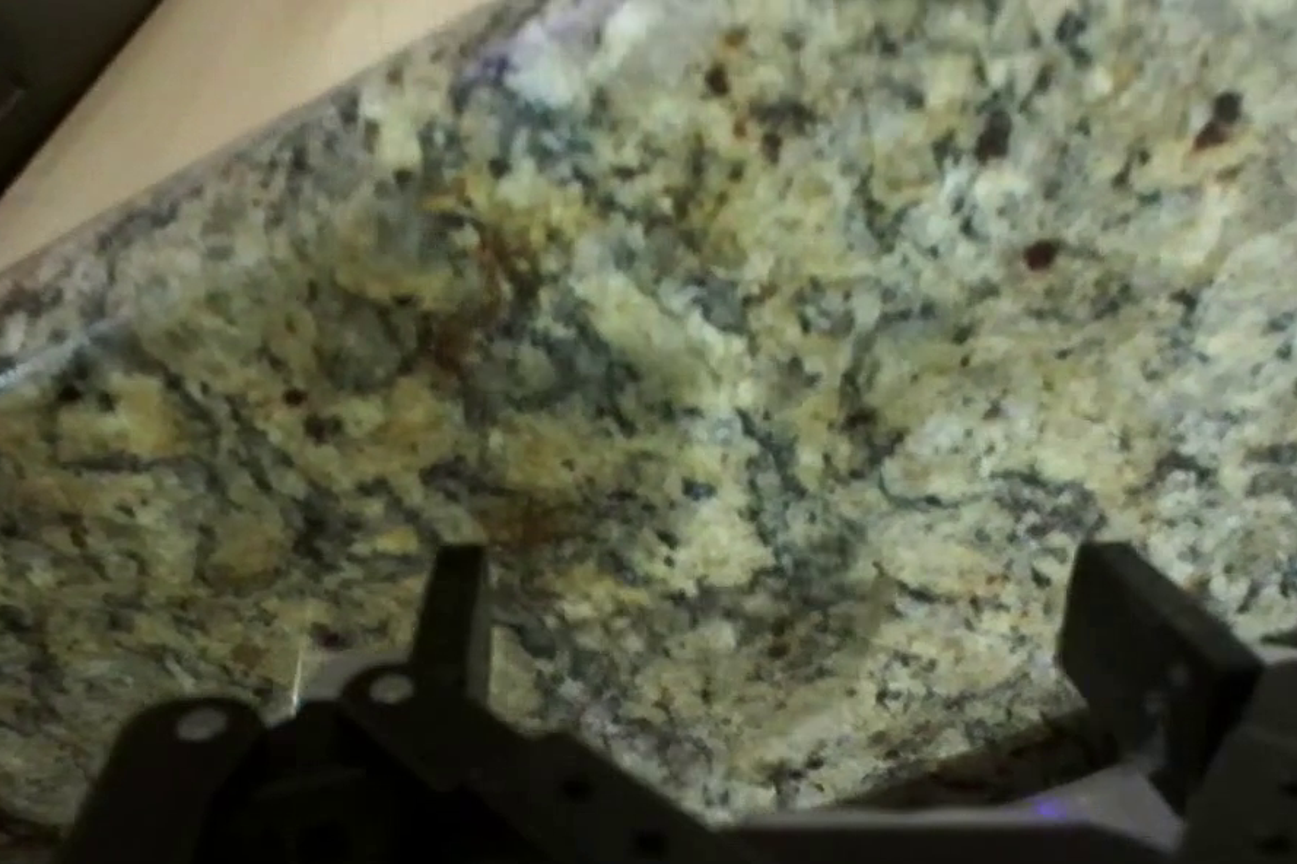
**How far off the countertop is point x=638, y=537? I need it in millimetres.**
~0 mm

